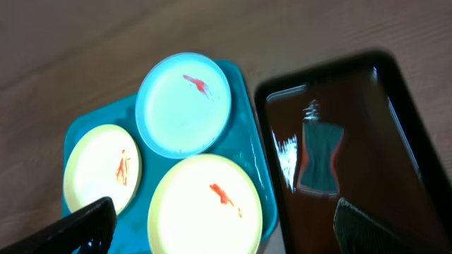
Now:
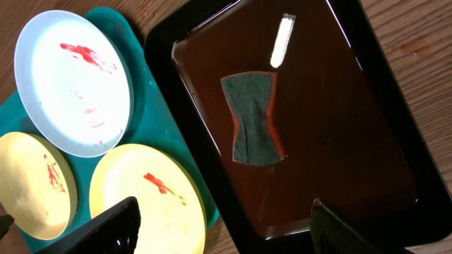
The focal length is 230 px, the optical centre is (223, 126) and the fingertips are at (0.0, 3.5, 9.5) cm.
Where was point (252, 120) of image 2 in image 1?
[323, 156]
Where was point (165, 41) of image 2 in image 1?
[267, 90]
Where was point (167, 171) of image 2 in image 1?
[234, 184]
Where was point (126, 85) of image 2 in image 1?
[224, 112]
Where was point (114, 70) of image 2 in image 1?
[218, 100]
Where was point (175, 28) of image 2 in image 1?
[279, 84]
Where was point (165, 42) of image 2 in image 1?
[267, 91]
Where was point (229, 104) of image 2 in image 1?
[304, 142]
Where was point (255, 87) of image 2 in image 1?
[330, 134]
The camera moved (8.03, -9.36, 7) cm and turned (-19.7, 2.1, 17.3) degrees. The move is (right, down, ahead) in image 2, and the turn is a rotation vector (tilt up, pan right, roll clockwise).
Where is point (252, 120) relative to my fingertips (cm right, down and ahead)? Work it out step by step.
In image 1: (323, 156)
Lens distortion: small
Without the rotation = (323, 156) rotated by (19.7, -2.1, -17.3) degrees = (309, 46)
Shift in y = 46 - 120 = -74 px
Pixels from centre = 46 - 126 = -80 px
Depth = (focal length * move down - pixels from centre * move ahead) / shift = (230 * (-9.36) - (-80) * 7) / (-74) = (-2152.8 - (-560)) / (-74) = -1592.8 / (-74) = 21.5 cm
Right of the camera = (x - centre x) * depth / focal length = (252 - 223) * 21.5 / 230 = 2.7 cm
Down from the camera = (y - centre y) * depth / focal length = (120 - 126) * 21.5 / 230 = -0.6 cm
Offset = (right, down, depth) - fingertips = (2.7, -0.6, 21.5) - (0.0, 3.5, 9.5) = (2.7, -4.1, 12.0) cm
Would closing now pinch that exact spot? no
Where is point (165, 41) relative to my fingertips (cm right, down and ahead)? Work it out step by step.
In image 1: (267, 90)
Lens distortion: small
Without the rotation = (267, 90) rotated by (19.7, -2.1, -17.3) degrees = (236, -10)
Shift in x = 236 - 165 = 71 px
Pixels from centre = 236 - 223 = 13 px
Depth = (focal length * move right - pixels from centre * move ahead) / shift = (230 * 8.03 - 13 * 7) / 71 = (1846.9 - 91) / 71 = 1755.9 / 71 = 24.7 cm
Right of the camera = (x - centre x) * depth / focal length = (165 - 223) * 24.7 / 230 = -6.2 cm
Down from the camera = (y - centre y) * depth / focal length = (41 - 126) * 24.7 / 230 = -9.1 cm
Offset = (right, down, depth) - fingertips = (-6.2, -9.1, 24.7) - (0.0, 3.5, 9.5) = (-6.2, -12.6, 15.2) cm
Would closing now pinch that exact spot? no
